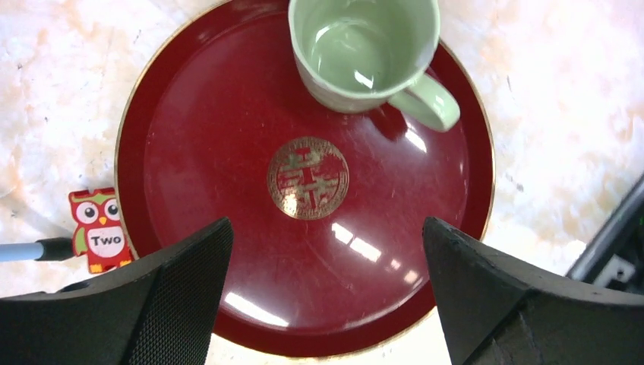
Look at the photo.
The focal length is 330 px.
[request] Is the pale green cup beyond where the jaws end up after a 10 inches advance along their pointing direction? Answer yes or no.
[reply] No
[request] Looking at the gripper, is the pale green cup off to its left or its right?
[reply] Right
